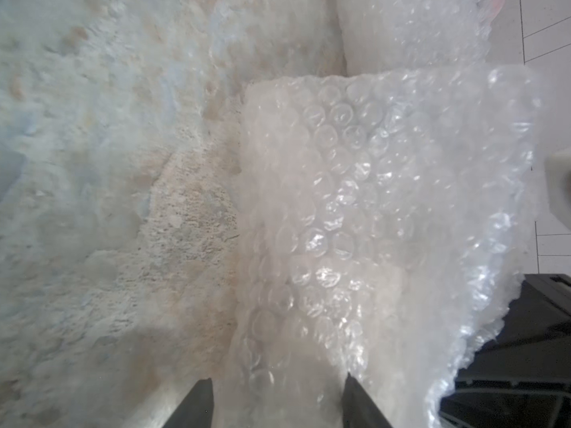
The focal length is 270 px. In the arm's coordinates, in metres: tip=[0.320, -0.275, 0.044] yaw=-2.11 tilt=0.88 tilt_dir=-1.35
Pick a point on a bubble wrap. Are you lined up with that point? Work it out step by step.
Bubble wrap: pixel (406, 25)
Going straight down, the gripper lands at: (237, 357)
Offset right in the picture ≈ 0.076 m
Offset up in the picture ≈ 0.157 m
Picture right, in the arm's axes = (cos(yaw), sin(yaw)) = (cos(-2.11), sin(-2.11)) = (-0.513, -0.858)
Picture up, in the arm's axes = (-sin(yaw), cos(yaw)) = (0.858, -0.513)
Move = offset right · picture right + offset up · picture up = 0.076 · (-0.513, -0.858) + 0.157 · (0.858, -0.513) = (0.096, -0.146) m
Goal = tip + move = (0.320, -0.275) + (0.096, -0.146) = (0.416, -0.421) m
Distance to move = √(0.096² + (-0.146)²) = 0.175 m
Lined up (within 0.02 m)? 0.175 ≥ 0.02, so no
